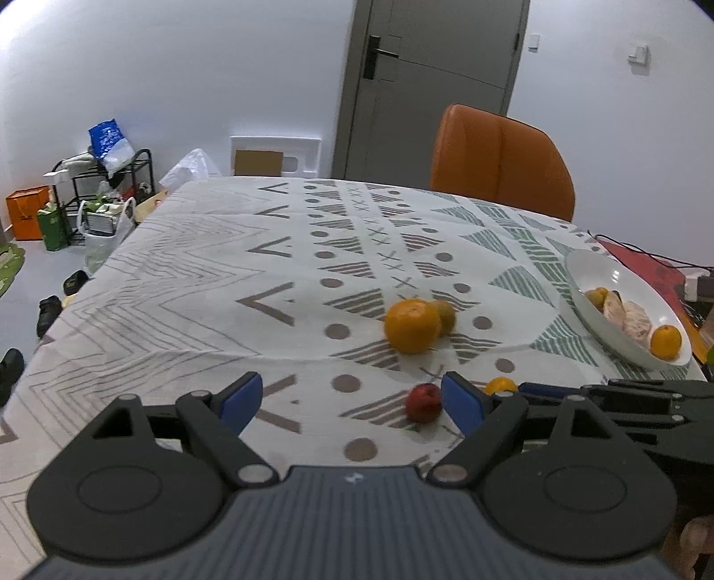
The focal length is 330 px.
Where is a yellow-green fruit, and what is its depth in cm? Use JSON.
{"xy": [445, 315], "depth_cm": 24.4}
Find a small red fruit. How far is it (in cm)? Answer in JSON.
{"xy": [424, 403], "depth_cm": 18.6}
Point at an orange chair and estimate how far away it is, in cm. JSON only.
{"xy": [500, 156], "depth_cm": 75.8}
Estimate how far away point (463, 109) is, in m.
0.687
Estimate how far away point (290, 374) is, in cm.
20.4
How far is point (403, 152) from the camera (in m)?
1.610
